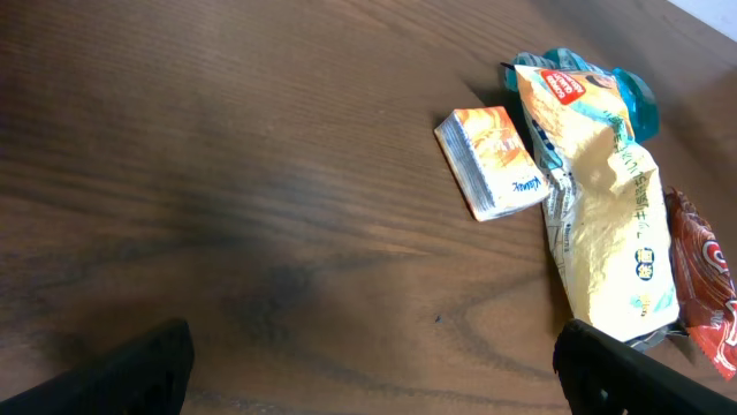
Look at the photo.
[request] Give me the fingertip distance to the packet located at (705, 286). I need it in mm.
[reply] Roughly 329 millimeters.
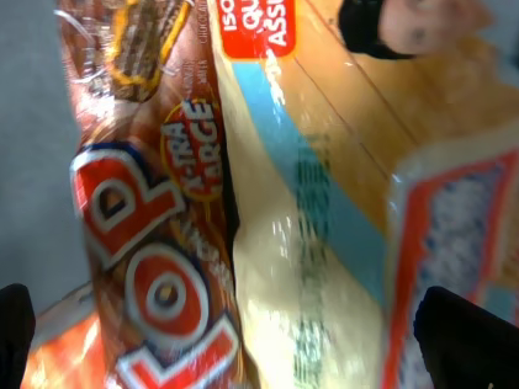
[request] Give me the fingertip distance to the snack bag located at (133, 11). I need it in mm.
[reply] Roughly 74 millimeters.
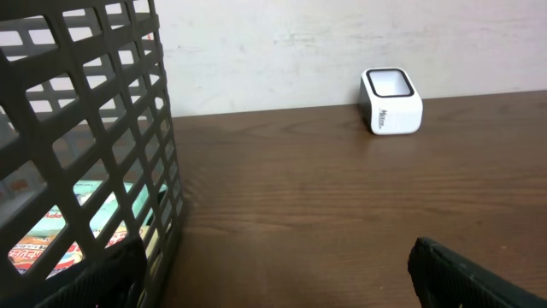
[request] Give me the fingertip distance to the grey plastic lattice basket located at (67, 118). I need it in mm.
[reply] Roughly 110 millimeters.
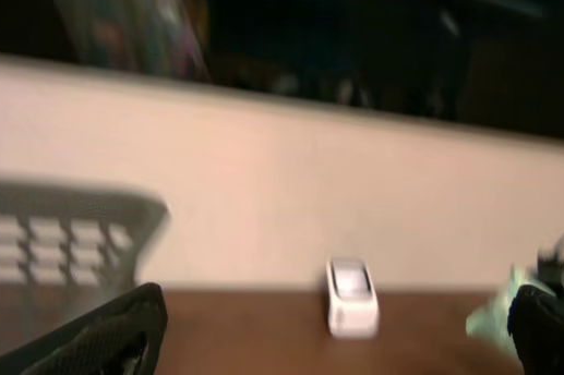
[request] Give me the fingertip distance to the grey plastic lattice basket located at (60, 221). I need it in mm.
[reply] Roughly 393 millimeters.
